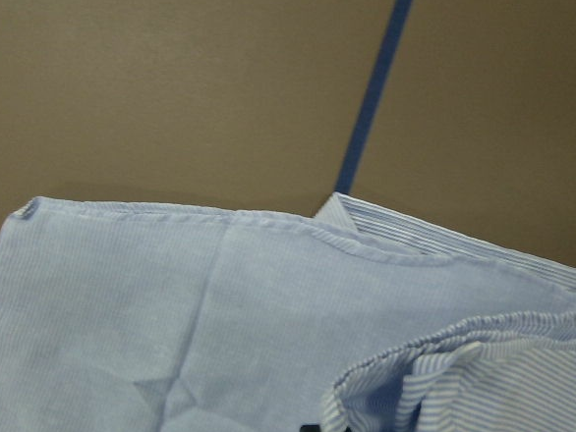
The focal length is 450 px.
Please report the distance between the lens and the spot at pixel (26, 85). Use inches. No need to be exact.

12

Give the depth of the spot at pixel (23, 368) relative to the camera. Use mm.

301

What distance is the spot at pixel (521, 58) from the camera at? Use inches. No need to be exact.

10

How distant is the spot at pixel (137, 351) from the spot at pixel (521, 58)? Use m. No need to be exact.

0.29

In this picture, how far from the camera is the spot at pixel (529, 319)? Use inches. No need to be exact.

9

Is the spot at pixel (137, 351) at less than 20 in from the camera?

Yes

